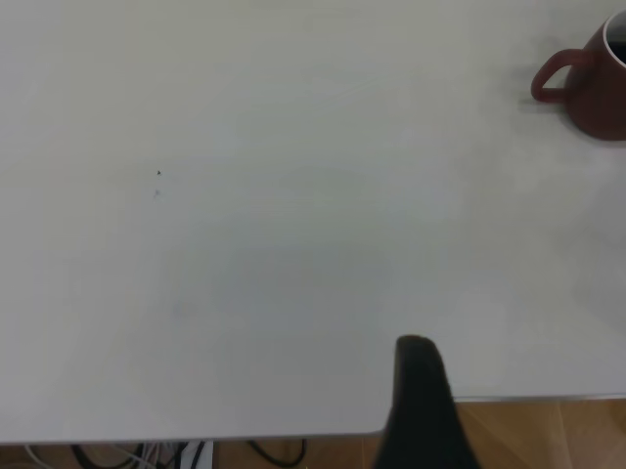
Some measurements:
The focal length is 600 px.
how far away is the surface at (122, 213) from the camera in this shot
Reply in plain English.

The distance from the camera to the surface at (122, 213) is 0.537 meters.

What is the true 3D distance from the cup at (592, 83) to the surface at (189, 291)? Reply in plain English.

The estimated distance from the surface at (189, 291) to the cup at (592, 83) is 0.391 meters.

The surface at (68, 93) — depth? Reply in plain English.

Measured from the camera, the surface at (68, 93) is 0.595 meters away.

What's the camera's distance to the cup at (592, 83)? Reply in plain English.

The camera is separated from the cup at (592, 83) by 0.526 meters.

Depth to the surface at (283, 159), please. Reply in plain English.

The distance from the camera to the surface at (283, 159) is 0.560 meters.

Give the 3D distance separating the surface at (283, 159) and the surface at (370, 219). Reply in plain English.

distance from the surface at (283, 159) to the surface at (370, 219) is roughly 0.101 meters

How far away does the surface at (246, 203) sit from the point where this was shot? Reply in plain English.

The surface at (246, 203) is at a depth of 0.540 meters.

